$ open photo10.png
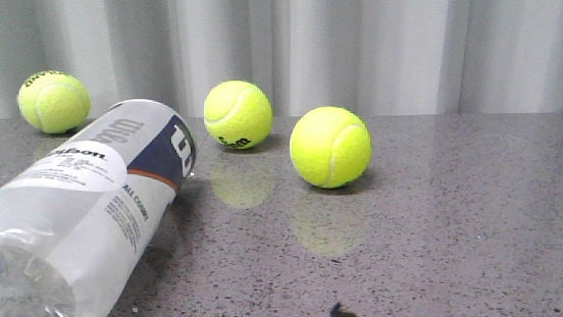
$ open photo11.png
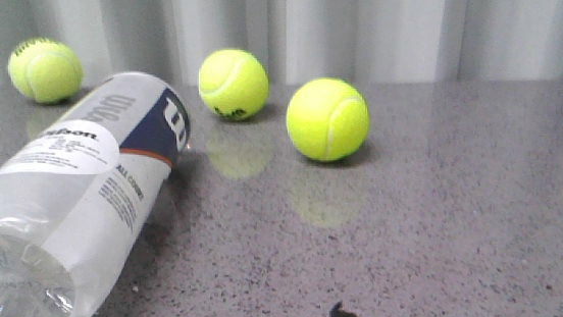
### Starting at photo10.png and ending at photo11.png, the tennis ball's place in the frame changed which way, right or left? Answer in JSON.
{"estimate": "left"}

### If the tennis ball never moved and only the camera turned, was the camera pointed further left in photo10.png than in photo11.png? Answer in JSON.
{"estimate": "yes"}

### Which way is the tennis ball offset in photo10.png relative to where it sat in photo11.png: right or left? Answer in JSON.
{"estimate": "right"}

